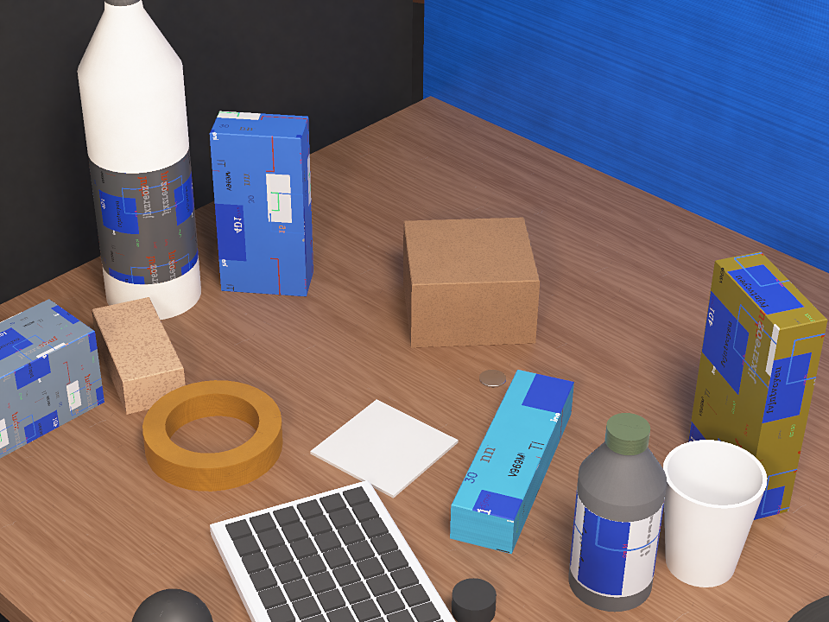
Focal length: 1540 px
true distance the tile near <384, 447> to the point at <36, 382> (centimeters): 29
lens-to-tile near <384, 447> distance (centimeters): 125
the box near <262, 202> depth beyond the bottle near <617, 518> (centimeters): 32
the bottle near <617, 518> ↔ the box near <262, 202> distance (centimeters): 49
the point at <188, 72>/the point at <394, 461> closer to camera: point at <394, 461>
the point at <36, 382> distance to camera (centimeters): 124
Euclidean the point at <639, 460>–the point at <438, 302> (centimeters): 34
